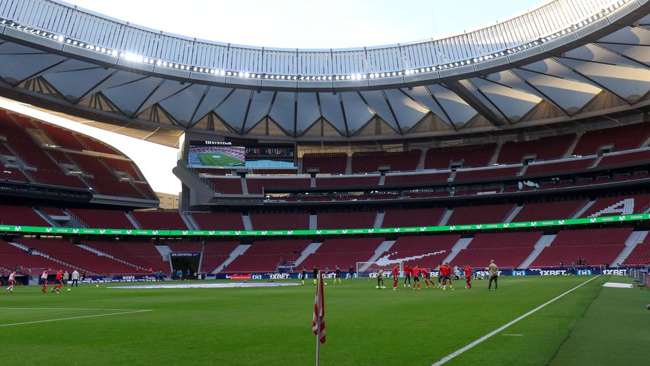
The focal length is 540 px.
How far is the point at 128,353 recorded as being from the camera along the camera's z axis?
899 cm

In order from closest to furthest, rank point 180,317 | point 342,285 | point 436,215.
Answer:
point 180,317 < point 342,285 < point 436,215

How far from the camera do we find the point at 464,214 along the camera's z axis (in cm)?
6938

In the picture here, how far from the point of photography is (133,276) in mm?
57469

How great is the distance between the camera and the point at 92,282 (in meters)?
52.1

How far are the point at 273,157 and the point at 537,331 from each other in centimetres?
6922

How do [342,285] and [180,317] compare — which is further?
[342,285]

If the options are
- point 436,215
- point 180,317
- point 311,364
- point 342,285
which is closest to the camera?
point 311,364

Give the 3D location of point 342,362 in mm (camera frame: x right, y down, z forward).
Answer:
(262, 2731, 8133)

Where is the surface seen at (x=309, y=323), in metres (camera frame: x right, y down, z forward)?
(-0.41, 3.58, 13.66)

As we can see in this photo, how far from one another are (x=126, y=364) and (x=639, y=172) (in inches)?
2542

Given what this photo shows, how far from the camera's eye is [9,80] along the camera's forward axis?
176 feet

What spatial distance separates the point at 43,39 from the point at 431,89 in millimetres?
39675

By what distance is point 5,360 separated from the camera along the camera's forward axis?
8281 mm

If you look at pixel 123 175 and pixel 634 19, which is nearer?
pixel 634 19

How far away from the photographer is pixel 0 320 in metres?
14.8

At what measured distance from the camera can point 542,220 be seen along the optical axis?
62.5m

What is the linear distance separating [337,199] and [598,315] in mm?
61522

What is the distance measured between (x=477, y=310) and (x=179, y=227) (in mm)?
59278

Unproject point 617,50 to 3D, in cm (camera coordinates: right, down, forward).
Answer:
(2628, -1191, 4816)

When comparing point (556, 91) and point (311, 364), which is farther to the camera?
point (556, 91)

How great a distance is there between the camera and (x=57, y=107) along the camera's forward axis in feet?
201

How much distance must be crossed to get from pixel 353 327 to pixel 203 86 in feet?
178
